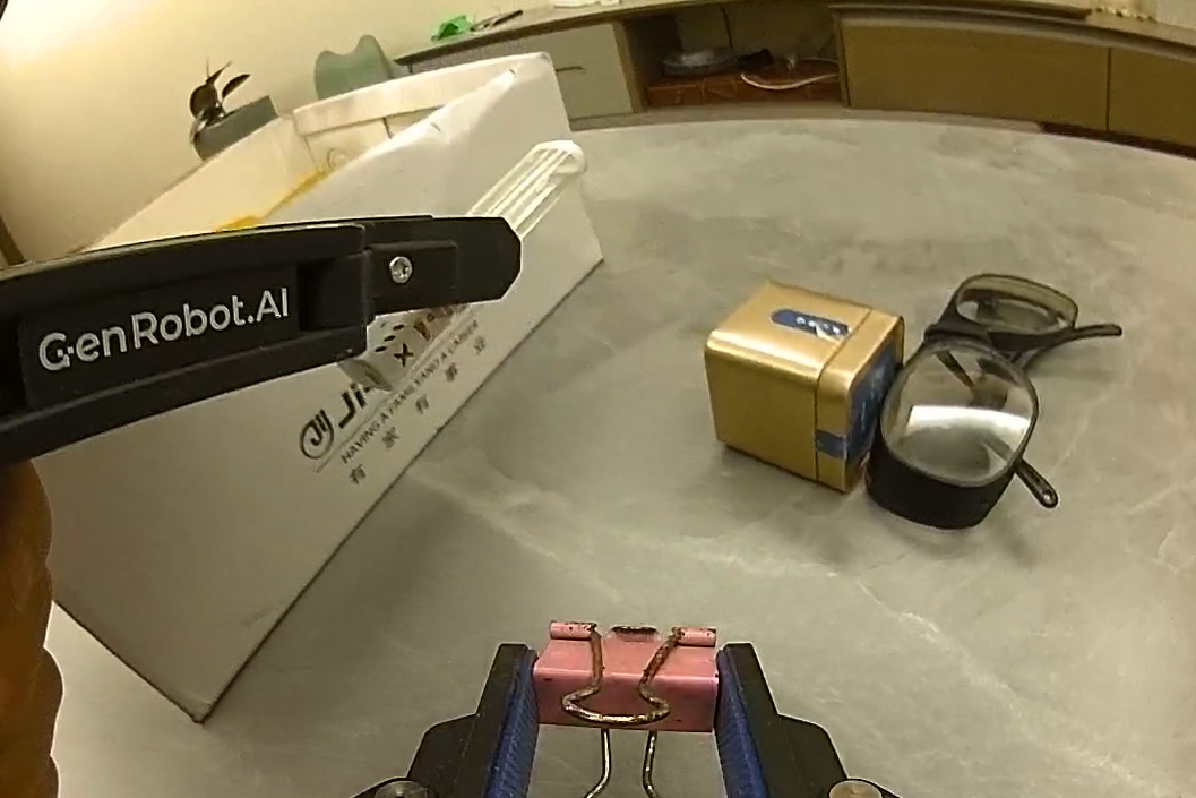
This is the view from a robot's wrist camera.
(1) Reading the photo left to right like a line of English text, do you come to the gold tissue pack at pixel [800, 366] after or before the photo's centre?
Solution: after
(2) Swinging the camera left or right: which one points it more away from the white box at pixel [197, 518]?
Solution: right
